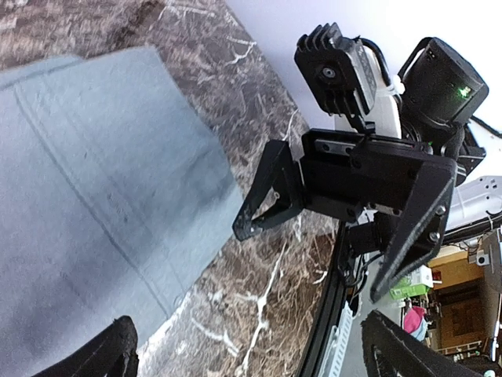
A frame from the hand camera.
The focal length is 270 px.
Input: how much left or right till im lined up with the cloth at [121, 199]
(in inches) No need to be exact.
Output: Left 4 in.
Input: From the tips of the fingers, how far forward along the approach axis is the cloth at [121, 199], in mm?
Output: About 121 mm.
